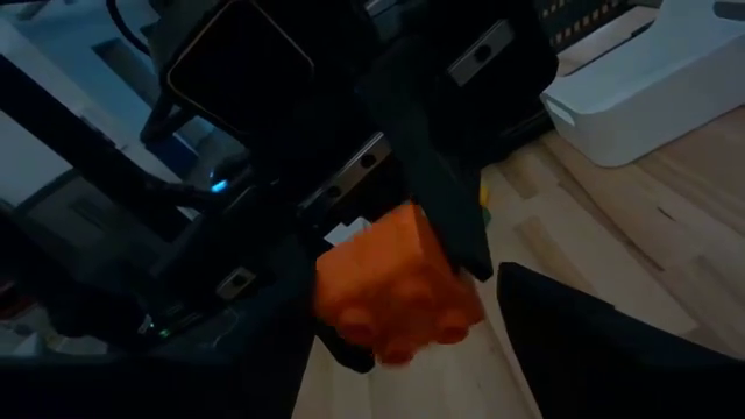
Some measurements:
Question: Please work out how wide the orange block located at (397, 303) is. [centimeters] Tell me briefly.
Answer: 3.1 centimetres or so.

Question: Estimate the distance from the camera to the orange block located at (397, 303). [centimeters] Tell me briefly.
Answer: About 8.8 centimetres from the camera.

